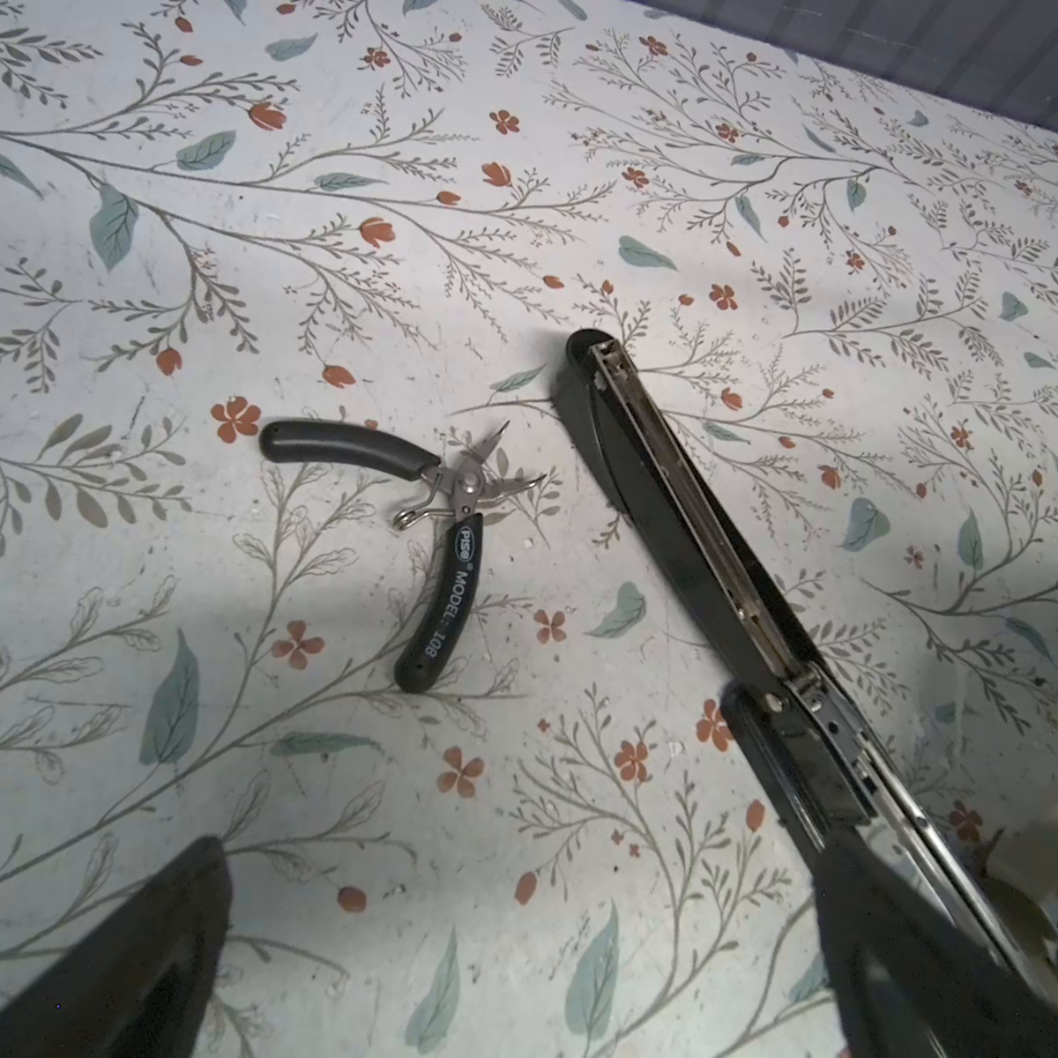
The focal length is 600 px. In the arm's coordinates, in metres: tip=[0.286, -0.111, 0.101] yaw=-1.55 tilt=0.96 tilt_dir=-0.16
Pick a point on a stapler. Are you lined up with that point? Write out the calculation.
Stapler: at (681, 513)
Spot straight below the gripper: (438, 863)
Error right in the image ≈ 0.077 m
Error up in the image ≈ 0.102 m
Image right, in the arm's axes = (cos(yaw), sin(yaw)) = (cos(-1.55), sin(-1.55)) = (0.021, -1.000)
Image up, in the arm's axes = (-sin(yaw), cos(yaw)) = (1.000, 0.021)
Move = error right × image right + error up × image up = 0.077 × (0.021, -1.000) + 0.102 × (1.000, 0.021) = (0.104, -0.075) m
Target = tip + move = (0.286, -0.111) + (0.104, -0.075) = (0.390, -0.186) m
Length of the move = √(0.104² + (-0.075)²) = 0.128 m
Lined up (within 0.02 m)? 0.128 ≥ 0.02, so no
